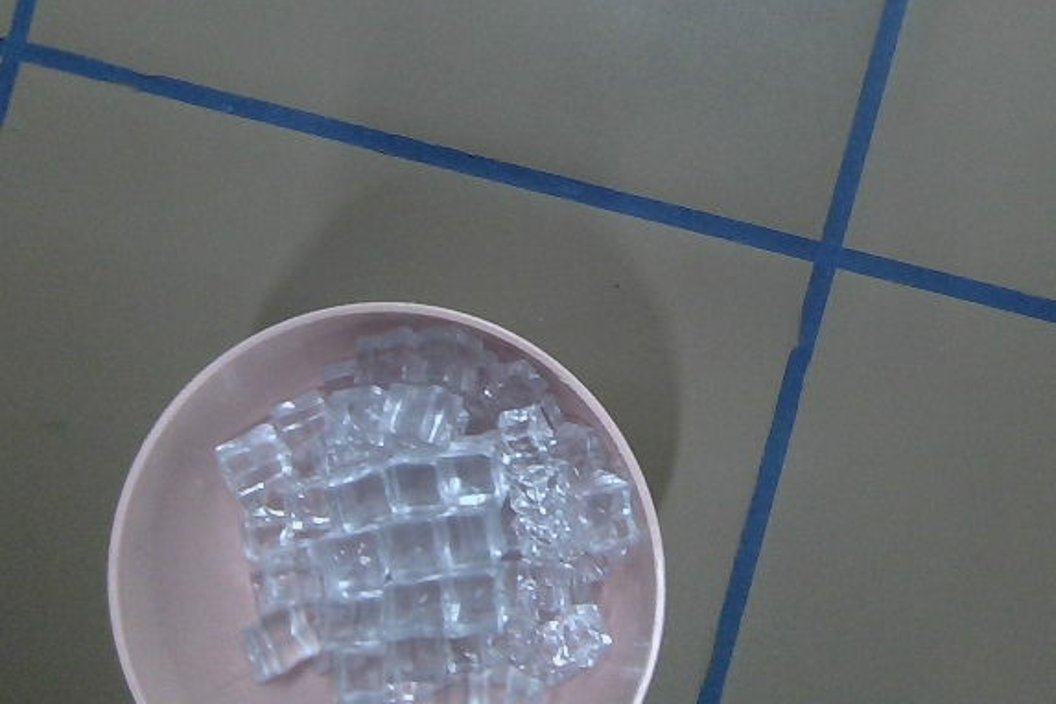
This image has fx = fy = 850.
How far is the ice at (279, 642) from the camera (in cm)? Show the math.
Actual span ≈ 3.0 cm
Edge pixels: (247, 654), (314, 630)
Apparent span = √((314 - 247)² + (654 - 630)²) = 71 px
Distance = focal length × actual span / apparent span = 850 × 3.0 / 71 = 35.9 cm
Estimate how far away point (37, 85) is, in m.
0.414
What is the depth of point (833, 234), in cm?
39.2
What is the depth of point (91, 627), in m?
0.408
